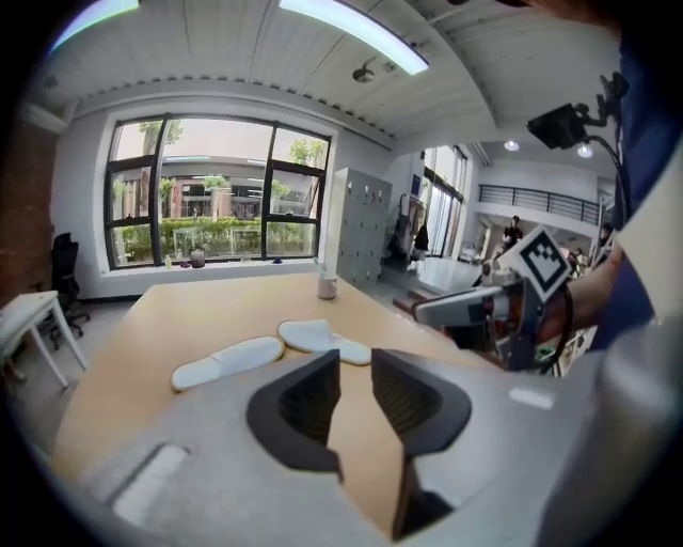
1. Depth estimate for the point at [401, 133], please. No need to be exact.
Somewhere near 221 centimeters.
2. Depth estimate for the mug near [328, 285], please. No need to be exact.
Somewhere near 64 centimeters.
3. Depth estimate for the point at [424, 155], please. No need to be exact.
Somewhere near 309 centimeters.
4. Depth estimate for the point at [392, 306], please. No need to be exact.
Somewhere near 216 centimeters.
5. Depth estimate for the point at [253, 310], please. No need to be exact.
Somewhere near 51 centimeters.
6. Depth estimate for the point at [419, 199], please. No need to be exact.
Somewhere near 338 centimeters.
